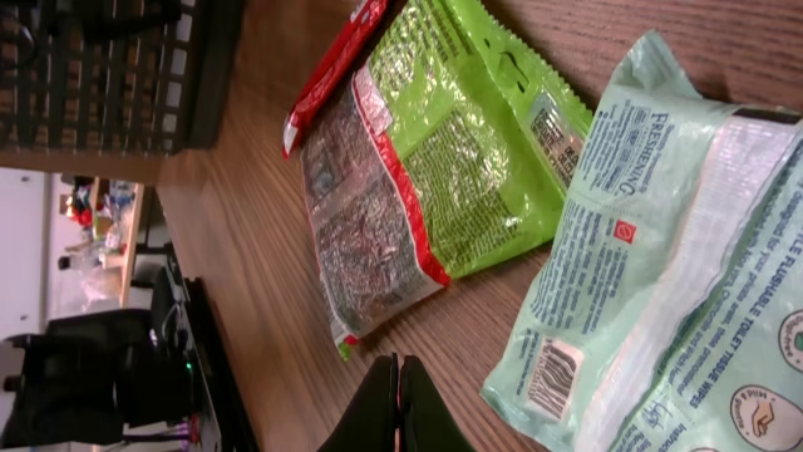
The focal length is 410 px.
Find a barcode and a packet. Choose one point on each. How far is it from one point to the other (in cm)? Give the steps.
Barcode: pixel (558, 363), depth ≈ 12.1 cm
Packet: pixel (684, 158), depth ≈ 9.0 cm
Difference in the image plane ≈ 5.8 cm
Depth difference = 12.1 − 9.0 = 3.1 cm
Distance = √(difference in the image plane² + depth difference²) = √(5.8² + 3.1²) = 6.6 cm
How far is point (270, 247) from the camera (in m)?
0.35
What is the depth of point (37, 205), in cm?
207.2
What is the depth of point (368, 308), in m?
0.20
